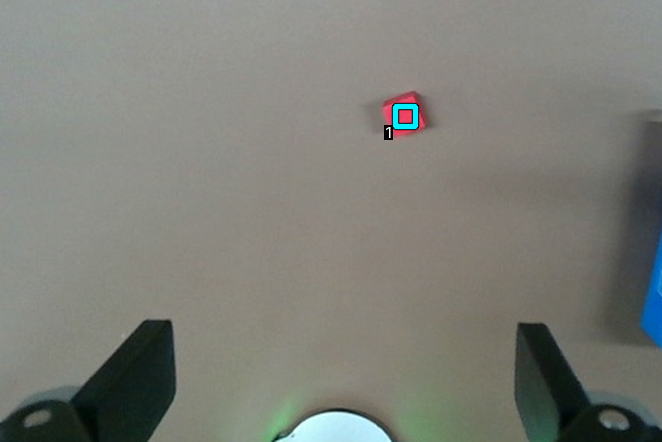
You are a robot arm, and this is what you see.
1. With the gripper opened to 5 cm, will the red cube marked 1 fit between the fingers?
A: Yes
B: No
A
